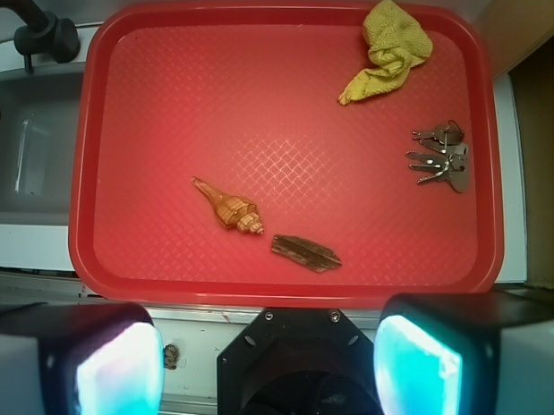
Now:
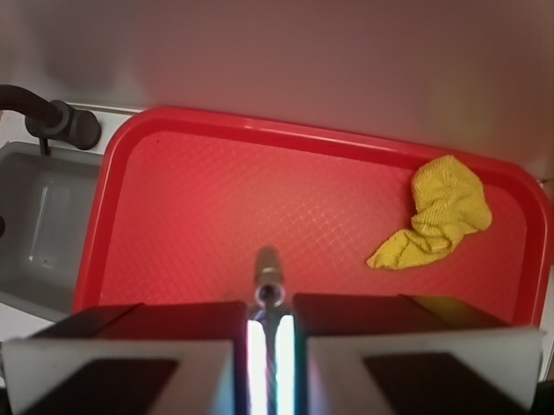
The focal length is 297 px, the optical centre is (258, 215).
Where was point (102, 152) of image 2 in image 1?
[84, 56]
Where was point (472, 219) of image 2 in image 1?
[417, 48]
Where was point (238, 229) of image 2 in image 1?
[221, 96]
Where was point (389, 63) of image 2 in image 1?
out of view
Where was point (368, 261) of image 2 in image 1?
[340, 99]
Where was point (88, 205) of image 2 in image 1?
[74, 114]
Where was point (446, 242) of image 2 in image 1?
[399, 62]
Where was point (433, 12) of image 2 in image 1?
out of view
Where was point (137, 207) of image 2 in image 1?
[124, 96]
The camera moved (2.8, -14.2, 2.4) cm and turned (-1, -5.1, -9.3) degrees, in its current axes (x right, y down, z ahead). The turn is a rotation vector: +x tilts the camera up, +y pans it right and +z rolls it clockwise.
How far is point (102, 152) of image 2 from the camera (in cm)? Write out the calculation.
Same point in image 1: (84, 56)
Lens distortion: too large to triangulate
Depth ~ 30.8 cm
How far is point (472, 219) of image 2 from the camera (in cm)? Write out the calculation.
Same point in image 1: (417, 48)
Lens distortion: too large to triangulate
Depth ~ 23.0 cm
